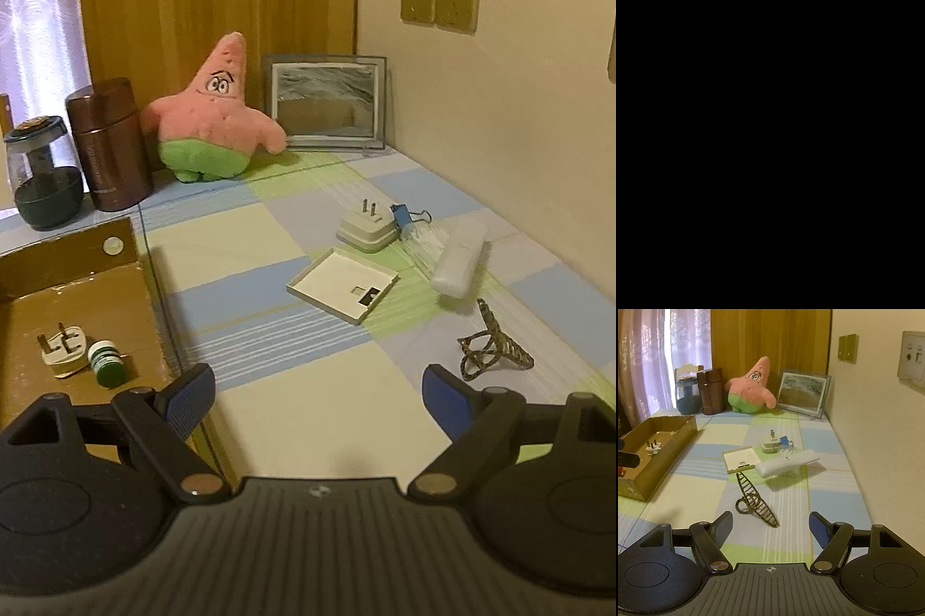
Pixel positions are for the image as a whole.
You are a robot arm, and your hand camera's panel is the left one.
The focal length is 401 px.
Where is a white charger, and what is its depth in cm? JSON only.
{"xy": [367, 227], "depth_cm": 45.6}
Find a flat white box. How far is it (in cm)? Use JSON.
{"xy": [341, 290], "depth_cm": 41.2}
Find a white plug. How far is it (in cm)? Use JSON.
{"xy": [62, 352], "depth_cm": 31.3}
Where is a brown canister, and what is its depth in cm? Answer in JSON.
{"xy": [109, 145], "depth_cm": 50.3}
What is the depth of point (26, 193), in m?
0.479
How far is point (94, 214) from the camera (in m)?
0.549
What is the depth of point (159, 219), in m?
0.531
